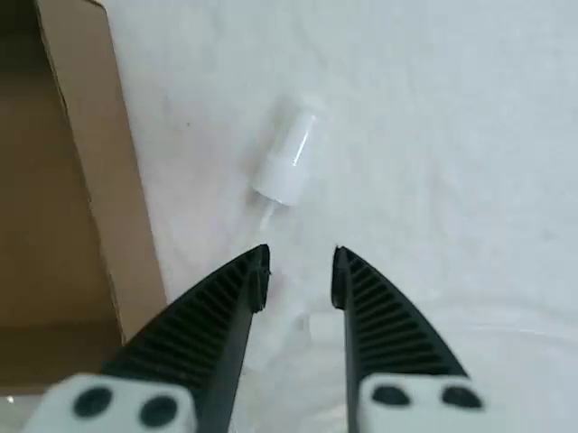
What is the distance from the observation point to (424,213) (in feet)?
0.71

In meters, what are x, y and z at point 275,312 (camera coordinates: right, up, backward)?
(-0.013, -0.054, -0.228)

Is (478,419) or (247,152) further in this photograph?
(247,152)

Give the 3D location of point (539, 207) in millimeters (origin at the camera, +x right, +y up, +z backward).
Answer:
(126, 5, -213)

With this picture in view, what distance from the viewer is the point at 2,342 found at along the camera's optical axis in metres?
0.22

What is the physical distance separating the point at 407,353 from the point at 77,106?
0.494 ft

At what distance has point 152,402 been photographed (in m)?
0.07

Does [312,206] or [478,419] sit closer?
[478,419]

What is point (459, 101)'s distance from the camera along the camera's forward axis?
0.674 ft

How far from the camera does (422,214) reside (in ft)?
0.71

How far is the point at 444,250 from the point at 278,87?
123 mm

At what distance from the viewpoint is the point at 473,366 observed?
0.23 m

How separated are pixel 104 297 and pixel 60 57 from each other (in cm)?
13.4

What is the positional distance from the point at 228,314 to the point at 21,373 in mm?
144

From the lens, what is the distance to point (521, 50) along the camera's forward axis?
0.653ft

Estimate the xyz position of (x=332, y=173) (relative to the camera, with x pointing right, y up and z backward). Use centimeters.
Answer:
(1.8, 2.3, -21.5)

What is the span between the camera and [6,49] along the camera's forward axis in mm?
209

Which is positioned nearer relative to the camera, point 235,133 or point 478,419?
point 478,419

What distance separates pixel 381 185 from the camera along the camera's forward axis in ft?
0.71
